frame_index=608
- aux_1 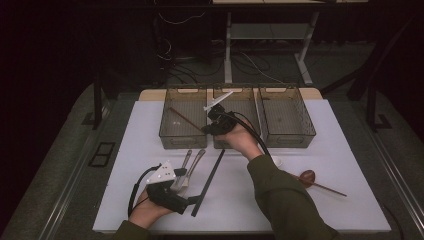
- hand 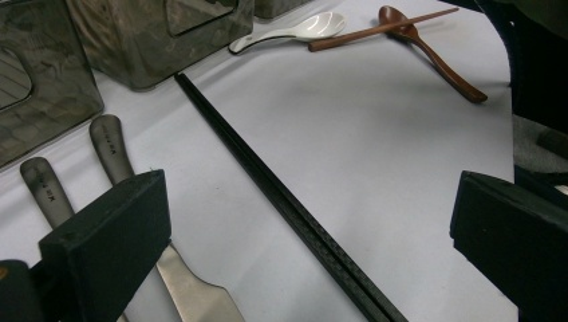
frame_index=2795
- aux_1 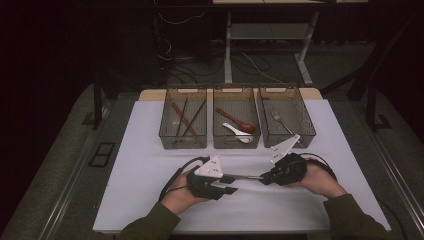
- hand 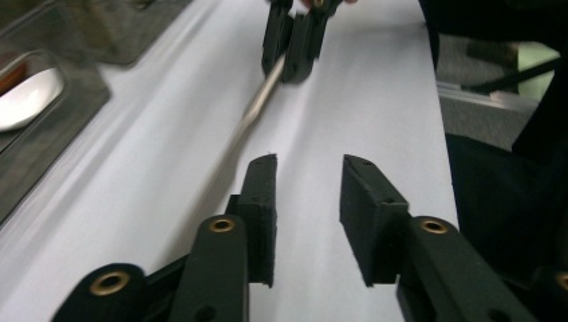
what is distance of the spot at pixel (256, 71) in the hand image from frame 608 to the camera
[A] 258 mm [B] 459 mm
A
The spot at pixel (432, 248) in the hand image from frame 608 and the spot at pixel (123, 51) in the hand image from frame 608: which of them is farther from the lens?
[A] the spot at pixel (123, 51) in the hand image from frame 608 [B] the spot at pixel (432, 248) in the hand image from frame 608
A
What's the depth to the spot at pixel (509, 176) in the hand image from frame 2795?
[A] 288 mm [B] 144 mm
A
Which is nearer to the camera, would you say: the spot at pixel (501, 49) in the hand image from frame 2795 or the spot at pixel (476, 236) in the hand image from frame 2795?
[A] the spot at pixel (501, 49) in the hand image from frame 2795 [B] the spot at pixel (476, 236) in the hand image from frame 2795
B
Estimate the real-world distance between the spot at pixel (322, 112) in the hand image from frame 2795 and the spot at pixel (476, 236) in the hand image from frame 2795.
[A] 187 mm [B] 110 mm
A
